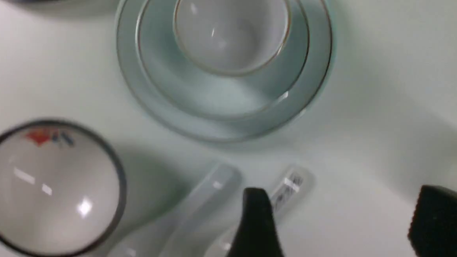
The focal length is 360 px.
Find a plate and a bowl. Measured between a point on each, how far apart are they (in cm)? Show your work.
Plate: at (306, 100), depth: about 30.8 cm
Bowl: at (231, 26), depth: about 30.6 cm
Offset across the image: about 9.1 cm
Depth offset = 30.8 - 30.6 = 0.2 cm
Distance = sqrt(offset across the image^2 + depth offset^2) = sqrt(9.1^2 + 0.2^2) = 9.1 cm
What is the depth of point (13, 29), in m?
0.316
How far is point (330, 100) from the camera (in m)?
0.310
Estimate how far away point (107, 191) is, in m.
0.281
